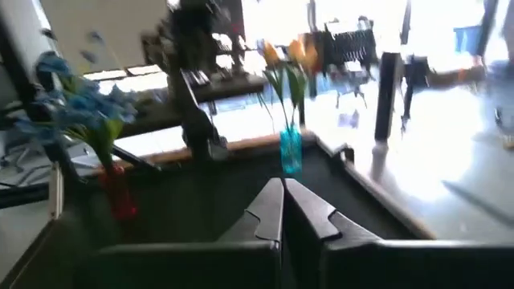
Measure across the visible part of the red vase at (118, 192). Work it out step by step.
True size ~ 4.5 cm
Edges: (107, 196), (127, 190)
Apparent size = sqrt((127 - 107)**2 + (196 - 190)**2) = 21 px
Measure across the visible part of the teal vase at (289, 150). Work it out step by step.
True size ~ 5.6 cm
Edges: (280, 150), (301, 150)
Apparent size = 301 - 280 = 21 px
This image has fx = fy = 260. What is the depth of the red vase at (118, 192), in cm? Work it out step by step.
Depth = focal length * true size / apparent size = 260 * 4.5 / 21 = 55.7 cm
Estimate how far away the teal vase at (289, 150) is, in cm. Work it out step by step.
Depth = focal length * true size / apparent size = 260 * 5.6 / 21 = 69.3 cm
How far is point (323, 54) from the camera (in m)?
2.40
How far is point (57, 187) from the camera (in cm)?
65.2
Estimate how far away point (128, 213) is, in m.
0.61
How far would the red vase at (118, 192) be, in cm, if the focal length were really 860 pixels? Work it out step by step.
Depth = focal length * true size / apparent size = 860 * 4.5 / 21 = 184.3 cm
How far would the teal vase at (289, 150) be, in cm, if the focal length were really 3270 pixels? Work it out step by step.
Depth = focal length * true size / apparent size = 3270 * 5.6 / 21 = 872.0 cm
